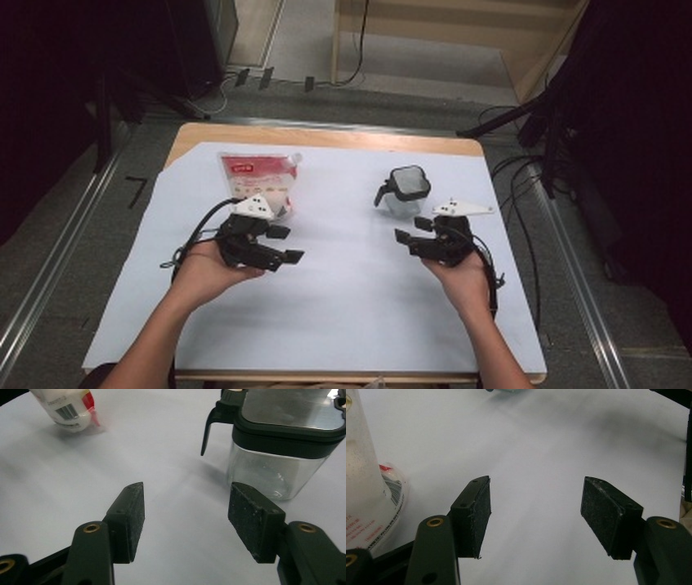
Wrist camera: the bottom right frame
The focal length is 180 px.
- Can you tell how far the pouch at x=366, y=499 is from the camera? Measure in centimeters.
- Looks like 11.1 cm.
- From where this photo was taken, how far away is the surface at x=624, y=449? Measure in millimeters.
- About 285 mm.
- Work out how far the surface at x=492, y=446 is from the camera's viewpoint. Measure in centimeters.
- Looks like 24.1 cm.
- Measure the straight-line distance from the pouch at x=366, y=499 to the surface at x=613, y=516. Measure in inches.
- Looks like 5.6 in.
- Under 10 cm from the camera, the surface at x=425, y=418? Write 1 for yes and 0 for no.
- 0
